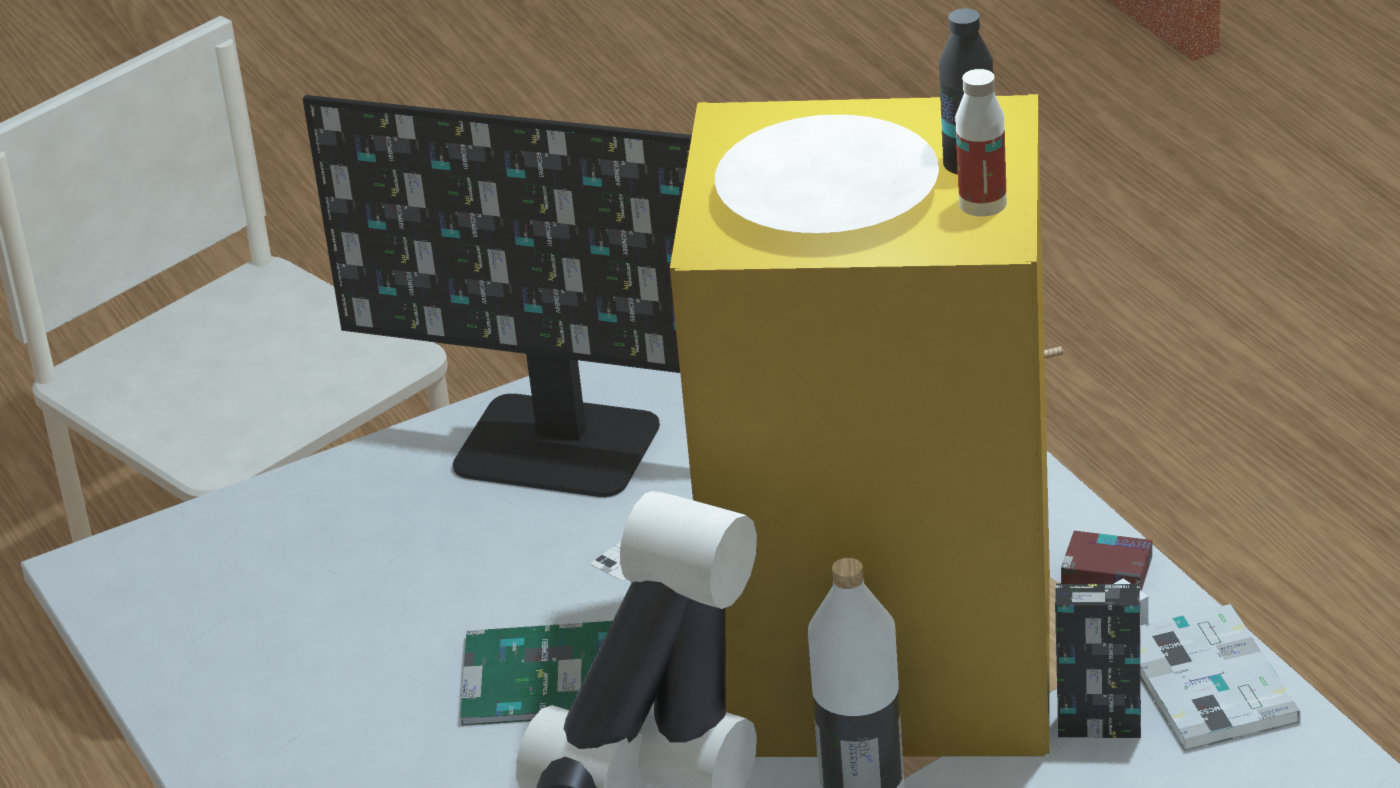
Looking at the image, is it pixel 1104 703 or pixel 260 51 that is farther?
pixel 260 51

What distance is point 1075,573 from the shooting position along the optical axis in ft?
12.520

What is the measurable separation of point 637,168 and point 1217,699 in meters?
0.874

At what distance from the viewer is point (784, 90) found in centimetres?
610.7

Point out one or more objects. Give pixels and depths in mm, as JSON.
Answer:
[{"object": "box", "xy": [1106, 559], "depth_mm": 3822}]

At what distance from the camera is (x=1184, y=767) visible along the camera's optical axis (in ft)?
11.705

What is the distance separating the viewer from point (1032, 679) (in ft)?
11.610

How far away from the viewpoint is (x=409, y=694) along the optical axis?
12.349 ft

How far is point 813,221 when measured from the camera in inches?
130.95

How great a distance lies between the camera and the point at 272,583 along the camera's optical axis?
12.949 ft

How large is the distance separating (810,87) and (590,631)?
96.75 inches

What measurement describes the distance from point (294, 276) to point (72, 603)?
1.023 metres

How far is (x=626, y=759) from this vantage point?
11.174ft

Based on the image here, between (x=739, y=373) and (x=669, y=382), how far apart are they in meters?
0.875

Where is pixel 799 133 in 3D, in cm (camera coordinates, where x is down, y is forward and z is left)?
(-26.2, 343.9, -10.0)

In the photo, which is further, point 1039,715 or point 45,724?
point 45,724

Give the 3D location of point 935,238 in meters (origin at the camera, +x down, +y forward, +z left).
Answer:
(-0.150, 3.292, -0.227)

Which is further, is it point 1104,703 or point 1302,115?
point 1302,115
